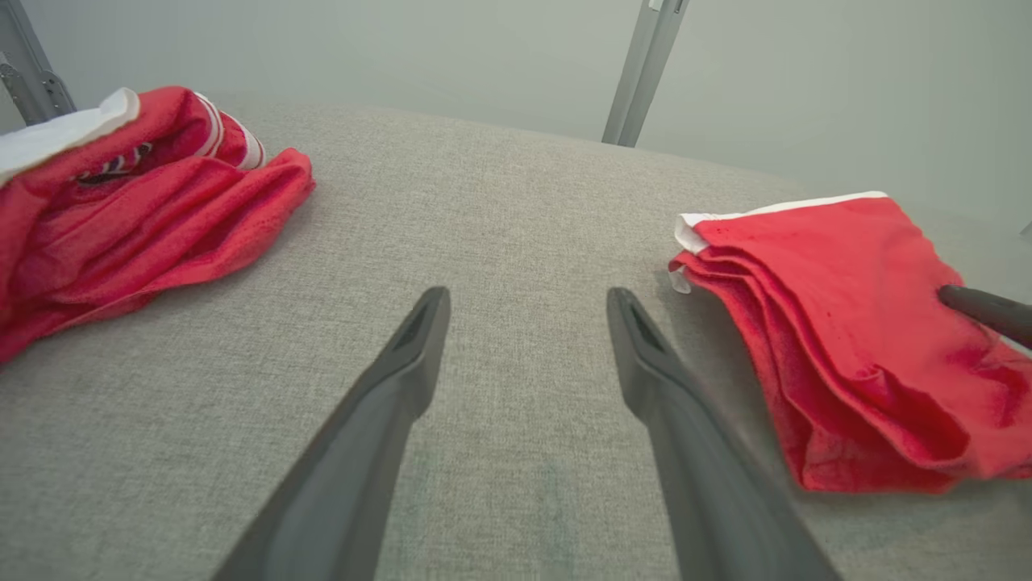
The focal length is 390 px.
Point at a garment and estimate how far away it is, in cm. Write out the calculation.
Pixel: (145, 212)
Edges: (96, 112), (165, 289)
Size in the image = √((165 - 96)² + (289 - 112)²) = 190 px
Physical size ≈ 7.7 cm
Distance = focal length × physical size / size in the image = 390 × 7.7 / 190 = 15.8 cm
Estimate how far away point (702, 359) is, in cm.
19.2
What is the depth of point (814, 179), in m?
0.759
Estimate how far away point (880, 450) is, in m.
0.140
